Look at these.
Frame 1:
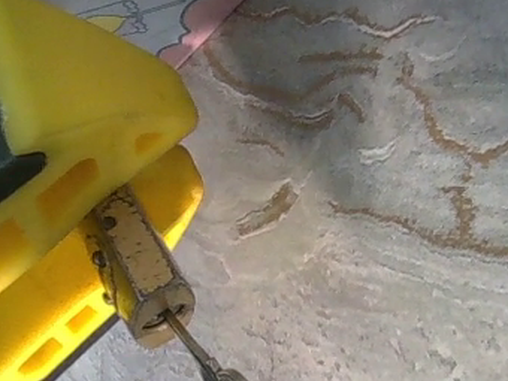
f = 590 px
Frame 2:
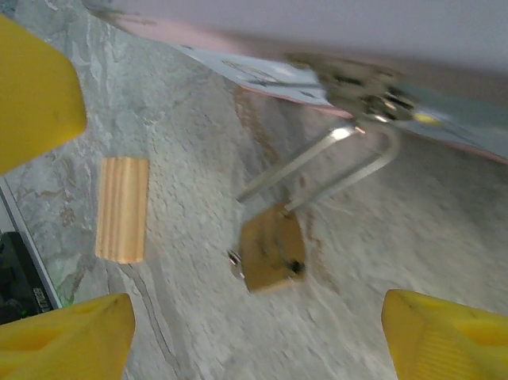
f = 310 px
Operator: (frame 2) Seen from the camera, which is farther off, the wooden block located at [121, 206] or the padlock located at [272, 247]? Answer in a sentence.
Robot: The more distant is the wooden block.
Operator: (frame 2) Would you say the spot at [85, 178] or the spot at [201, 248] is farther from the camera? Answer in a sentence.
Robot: The spot at [85, 178] is further.
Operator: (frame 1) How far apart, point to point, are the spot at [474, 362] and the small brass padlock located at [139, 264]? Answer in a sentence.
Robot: It's about 56 millimetres.
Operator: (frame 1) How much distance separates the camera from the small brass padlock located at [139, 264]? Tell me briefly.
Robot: 85 millimetres, roughly.
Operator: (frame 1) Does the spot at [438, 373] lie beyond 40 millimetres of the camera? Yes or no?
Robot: yes
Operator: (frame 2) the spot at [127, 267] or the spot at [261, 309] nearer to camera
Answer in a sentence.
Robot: The spot at [261, 309] is in front.
